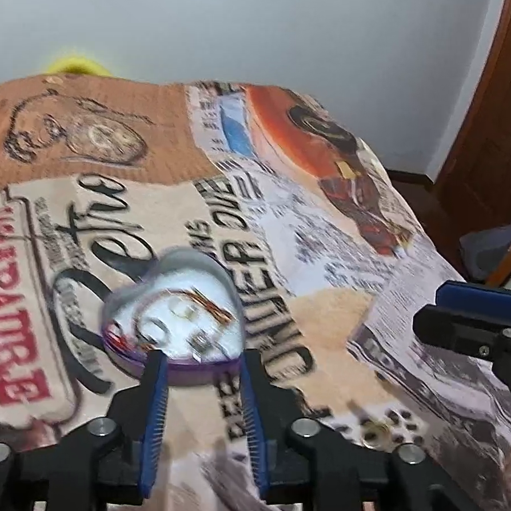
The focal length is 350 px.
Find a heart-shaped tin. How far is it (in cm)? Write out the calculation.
Position in the image: (173, 324)
Edges: (101, 311), (244, 317)
Apparent size = sqrt((244 - 101)**2 + (317 - 311)**2) = 143 px
Real size ~ 9.8 cm
Depth = focal length * real size / apparent size = 350 * 9.8 / 143 = 24.0 cm
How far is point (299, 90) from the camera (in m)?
1.39
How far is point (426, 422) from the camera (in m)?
0.20
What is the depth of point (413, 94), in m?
1.48
